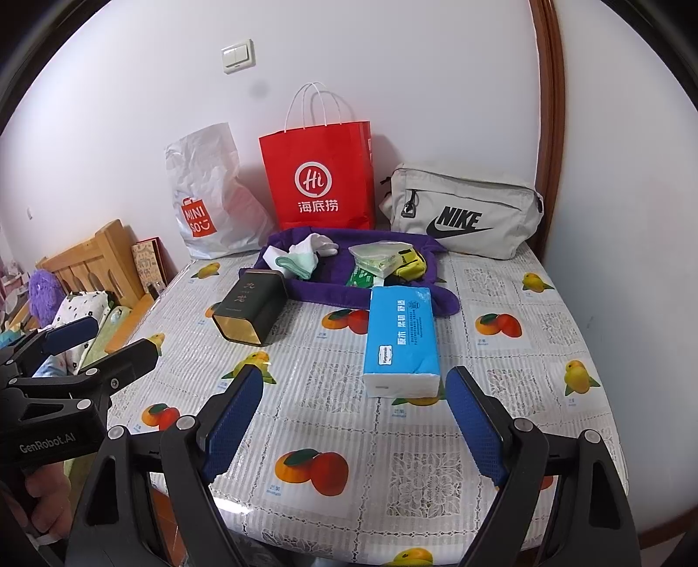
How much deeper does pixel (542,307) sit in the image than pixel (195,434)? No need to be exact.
34 cm.
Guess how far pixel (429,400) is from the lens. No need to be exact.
31 cm.
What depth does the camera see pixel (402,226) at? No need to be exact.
57 cm.
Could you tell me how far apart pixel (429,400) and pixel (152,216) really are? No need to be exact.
102 cm.
